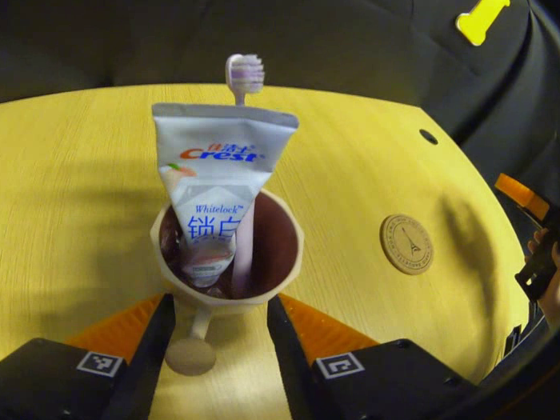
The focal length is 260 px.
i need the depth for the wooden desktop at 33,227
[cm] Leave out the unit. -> 15
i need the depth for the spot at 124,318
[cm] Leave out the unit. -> 10
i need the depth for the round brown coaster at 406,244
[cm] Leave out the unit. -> 30
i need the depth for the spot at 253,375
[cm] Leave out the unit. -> 17
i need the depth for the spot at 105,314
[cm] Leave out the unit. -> 15
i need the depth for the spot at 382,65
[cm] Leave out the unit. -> 38
